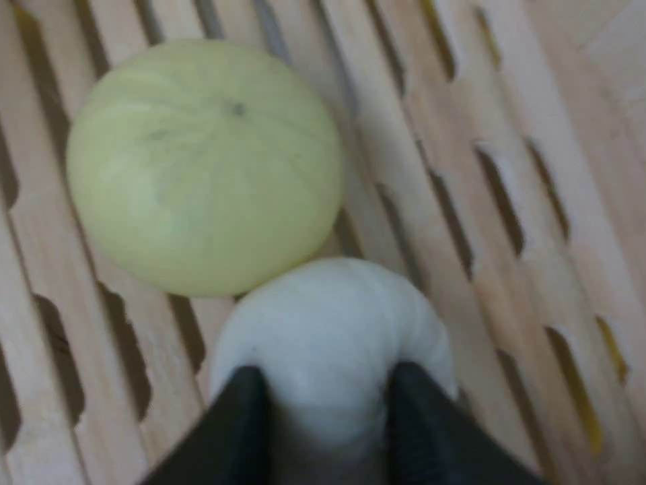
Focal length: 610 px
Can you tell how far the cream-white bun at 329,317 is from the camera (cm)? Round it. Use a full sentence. In camera coordinates, the cream-white bun at 329,317 has a depth of 11 centimetres.
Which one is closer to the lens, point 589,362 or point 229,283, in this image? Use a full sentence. Comparing point 589,362 with point 229,283, the nearer to the camera is point 229,283.
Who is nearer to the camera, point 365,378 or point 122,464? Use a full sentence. Checking point 365,378 against point 122,464, the one with less depth is point 365,378.
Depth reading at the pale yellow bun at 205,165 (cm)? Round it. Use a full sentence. The scene depth at the pale yellow bun at 205,165 is 13 centimetres.
